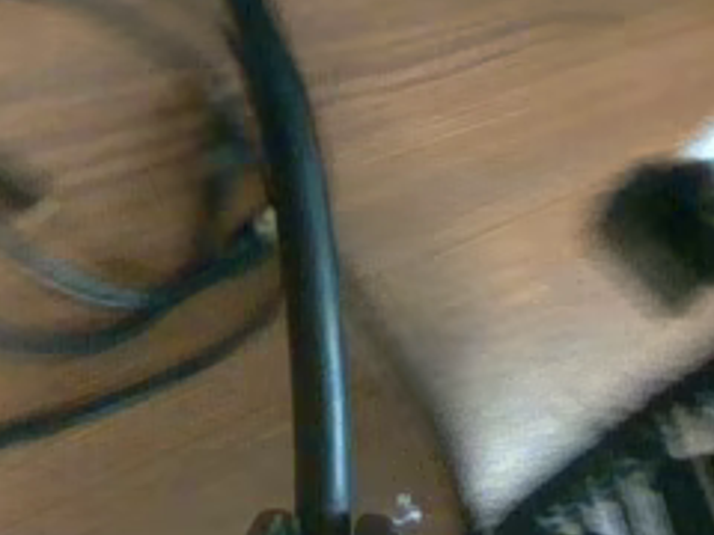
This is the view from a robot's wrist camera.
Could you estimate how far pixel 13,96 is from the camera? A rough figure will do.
about 13 in
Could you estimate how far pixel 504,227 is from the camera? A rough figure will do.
about 17 in
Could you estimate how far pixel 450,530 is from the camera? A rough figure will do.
about 14 in
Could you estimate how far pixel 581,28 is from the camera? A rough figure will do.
about 20 in
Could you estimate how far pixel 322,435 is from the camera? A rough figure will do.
about 4 in
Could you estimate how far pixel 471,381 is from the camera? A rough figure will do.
about 15 in
